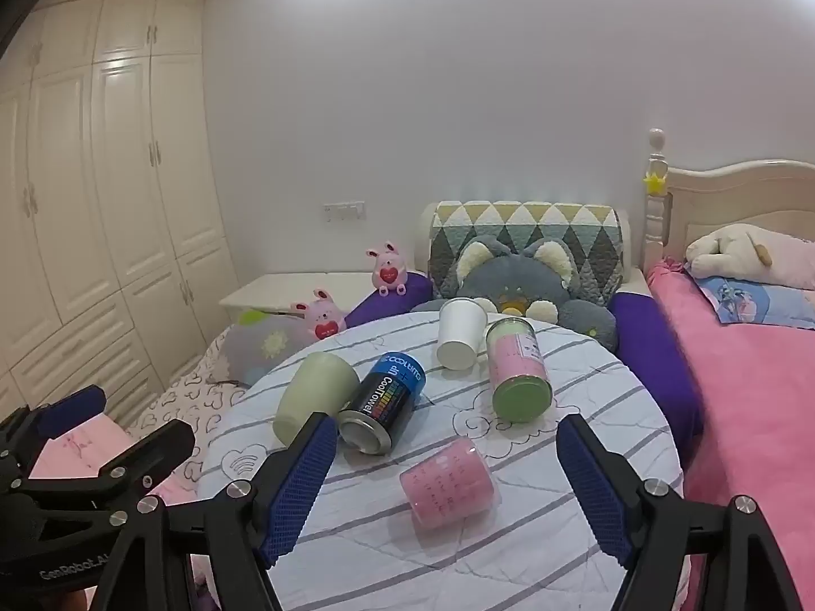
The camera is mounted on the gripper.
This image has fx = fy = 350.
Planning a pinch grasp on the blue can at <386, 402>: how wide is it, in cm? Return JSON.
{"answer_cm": 5.9}
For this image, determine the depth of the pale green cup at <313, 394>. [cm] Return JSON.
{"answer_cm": 34.5}
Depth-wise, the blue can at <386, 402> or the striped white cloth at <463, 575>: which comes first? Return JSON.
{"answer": "striped white cloth"}
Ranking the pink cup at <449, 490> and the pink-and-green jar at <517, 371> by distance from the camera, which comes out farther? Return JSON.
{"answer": "pink-and-green jar"}
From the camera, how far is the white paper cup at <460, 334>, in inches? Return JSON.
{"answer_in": 17.8}
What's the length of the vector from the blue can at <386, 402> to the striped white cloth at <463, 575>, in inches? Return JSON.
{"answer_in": 7.2}
